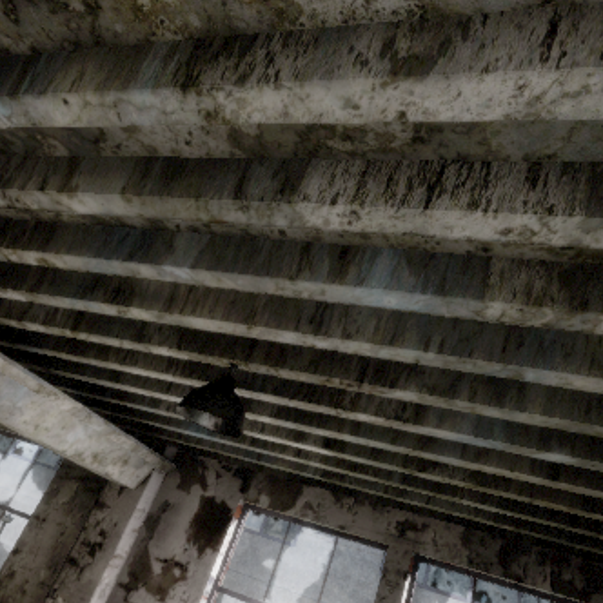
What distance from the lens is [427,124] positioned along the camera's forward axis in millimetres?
1710

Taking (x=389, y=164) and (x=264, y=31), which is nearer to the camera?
(x=264, y=31)

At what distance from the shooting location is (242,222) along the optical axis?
229 cm

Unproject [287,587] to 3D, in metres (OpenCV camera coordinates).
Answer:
(-0.22, 7.13, 16.12)

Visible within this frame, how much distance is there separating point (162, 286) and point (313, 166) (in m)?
1.76

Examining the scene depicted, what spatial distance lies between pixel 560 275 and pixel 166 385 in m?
3.86

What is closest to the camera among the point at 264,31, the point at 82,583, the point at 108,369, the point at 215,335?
the point at 264,31

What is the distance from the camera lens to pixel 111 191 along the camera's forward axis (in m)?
2.47

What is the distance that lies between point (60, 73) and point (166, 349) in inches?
92.7

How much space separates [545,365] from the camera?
2466mm

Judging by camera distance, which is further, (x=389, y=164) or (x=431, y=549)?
(x=431, y=549)

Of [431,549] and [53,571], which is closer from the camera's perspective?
[431,549]

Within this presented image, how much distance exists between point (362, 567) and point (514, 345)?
1458 centimetres

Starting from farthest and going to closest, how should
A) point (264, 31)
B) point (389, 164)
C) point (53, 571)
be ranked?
1. point (53, 571)
2. point (389, 164)
3. point (264, 31)

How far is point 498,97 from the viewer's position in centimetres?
133

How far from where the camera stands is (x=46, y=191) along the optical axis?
2.66m

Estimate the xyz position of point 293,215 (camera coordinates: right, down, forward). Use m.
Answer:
(-0.02, -0.33, 2.12)

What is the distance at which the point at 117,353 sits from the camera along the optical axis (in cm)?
489

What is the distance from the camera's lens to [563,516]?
4491 mm

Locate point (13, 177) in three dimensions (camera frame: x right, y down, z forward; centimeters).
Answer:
(-132, -60, 279)

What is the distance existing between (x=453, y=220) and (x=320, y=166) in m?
0.53

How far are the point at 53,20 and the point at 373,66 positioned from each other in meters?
1.17

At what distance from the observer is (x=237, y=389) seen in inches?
171
